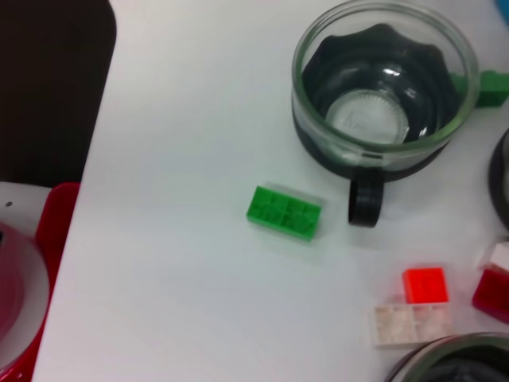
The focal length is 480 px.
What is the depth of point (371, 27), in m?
0.230
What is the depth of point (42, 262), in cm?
64.3
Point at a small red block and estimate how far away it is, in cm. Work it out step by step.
Location: (425, 284)
Opposite edges: (424, 268), (426, 303)
Size in the image = √((426 - 424)² + (303 - 268)²) = 35 px
True size ≈ 1.5 cm
Distance = focal length × true size / size in the image = 480 × 1.5 / 35 = 20.6 cm
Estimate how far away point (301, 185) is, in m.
0.238
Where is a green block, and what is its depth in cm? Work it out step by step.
Location: (285, 212)
Opposite edges: (251, 202), (317, 224)
Size in the image = √((317 - 251)² + (224 - 202)²) = 70 px
True size ≈ 3.2 cm
Distance = focal length × true size / size in the image = 480 × 3.2 / 70 = 21.9 cm
